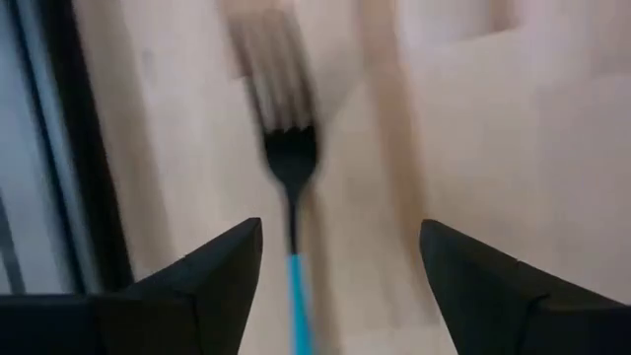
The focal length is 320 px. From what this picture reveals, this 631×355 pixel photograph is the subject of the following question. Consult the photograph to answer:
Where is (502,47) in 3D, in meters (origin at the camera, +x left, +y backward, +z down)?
(-0.069, -0.119, -0.050)

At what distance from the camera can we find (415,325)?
13.6 centimetres

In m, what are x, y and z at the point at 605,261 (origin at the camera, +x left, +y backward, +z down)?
(-0.109, -0.120, 0.031)

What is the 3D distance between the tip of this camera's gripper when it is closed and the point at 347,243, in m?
0.029

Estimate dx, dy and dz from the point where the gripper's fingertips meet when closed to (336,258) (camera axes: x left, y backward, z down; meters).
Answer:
(0.002, -0.029, 0.015)

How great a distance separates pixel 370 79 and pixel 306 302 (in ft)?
0.328

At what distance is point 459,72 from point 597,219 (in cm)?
7.6

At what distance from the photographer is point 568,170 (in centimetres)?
11.9

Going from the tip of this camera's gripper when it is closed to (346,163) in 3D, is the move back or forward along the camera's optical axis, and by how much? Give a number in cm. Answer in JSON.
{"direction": "forward", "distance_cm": 2.4}

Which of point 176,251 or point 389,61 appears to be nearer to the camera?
point 389,61

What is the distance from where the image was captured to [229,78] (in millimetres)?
139

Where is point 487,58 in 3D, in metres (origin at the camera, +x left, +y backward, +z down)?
(-0.064, -0.120, -0.046)

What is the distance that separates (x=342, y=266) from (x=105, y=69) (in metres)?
0.143

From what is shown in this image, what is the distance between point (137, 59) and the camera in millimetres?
145

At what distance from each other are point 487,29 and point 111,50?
162mm

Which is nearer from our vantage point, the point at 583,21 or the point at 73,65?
the point at 583,21

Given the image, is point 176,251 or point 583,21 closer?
point 583,21

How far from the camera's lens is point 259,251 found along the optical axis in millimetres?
103

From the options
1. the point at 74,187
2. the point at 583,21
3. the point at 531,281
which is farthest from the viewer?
the point at 74,187

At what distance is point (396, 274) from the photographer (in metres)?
0.135

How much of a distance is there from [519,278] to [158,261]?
150 millimetres

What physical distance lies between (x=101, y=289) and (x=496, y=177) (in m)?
0.176

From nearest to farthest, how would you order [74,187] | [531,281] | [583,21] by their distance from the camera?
[531,281], [583,21], [74,187]

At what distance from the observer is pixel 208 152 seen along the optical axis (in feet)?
0.473

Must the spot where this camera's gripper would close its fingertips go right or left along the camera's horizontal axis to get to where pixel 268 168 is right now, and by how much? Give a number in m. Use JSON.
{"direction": "left", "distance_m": 0.032}

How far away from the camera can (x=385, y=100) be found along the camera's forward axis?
0.128 metres

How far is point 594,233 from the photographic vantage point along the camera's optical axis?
120 mm
